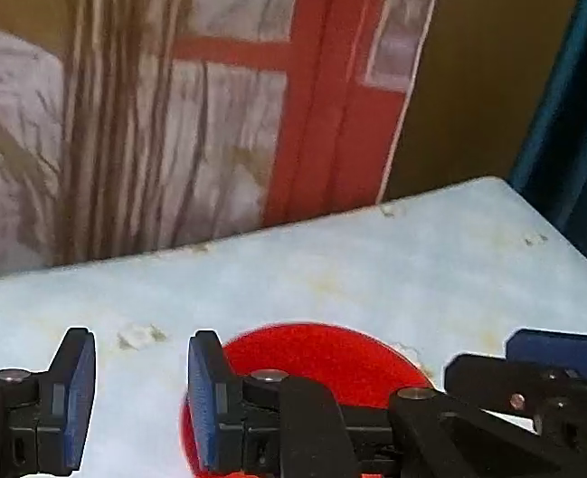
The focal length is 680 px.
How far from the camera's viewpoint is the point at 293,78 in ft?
1.41

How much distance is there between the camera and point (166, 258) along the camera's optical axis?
41.7 centimetres

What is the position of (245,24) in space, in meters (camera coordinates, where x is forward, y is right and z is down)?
(0.388, -0.026, -0.126)

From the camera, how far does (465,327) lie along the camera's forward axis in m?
0.41

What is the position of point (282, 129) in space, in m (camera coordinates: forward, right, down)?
(0.449, -0.007, -0.073)

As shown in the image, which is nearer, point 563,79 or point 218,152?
point 218,152

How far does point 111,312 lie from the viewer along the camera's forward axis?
1.199ft

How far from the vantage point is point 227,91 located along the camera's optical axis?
0.41 metres

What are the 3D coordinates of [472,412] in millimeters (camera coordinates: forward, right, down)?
(96, 27, 25)

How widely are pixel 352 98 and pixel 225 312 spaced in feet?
0.59

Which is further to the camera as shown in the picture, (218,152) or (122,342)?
(218,152)

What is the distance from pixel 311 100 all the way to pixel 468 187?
176 mm

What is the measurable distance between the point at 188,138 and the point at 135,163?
38 millimetres

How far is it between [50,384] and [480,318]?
0.36 metres

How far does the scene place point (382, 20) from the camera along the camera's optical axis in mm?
434

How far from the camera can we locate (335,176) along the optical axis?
0.50 m

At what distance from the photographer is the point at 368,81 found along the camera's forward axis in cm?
46.2

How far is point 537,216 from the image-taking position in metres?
0.54

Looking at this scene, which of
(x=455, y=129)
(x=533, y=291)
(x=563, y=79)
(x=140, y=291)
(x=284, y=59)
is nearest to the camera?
(x=140, y=291)

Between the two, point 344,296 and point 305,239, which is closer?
point 344,296

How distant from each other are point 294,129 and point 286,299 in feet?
0.39

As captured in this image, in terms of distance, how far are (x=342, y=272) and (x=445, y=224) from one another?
111 millimetres

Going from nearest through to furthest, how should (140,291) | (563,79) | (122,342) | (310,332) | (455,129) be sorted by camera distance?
(310,332) < (122,342) < (140,291) < (455,129) < (563,79)
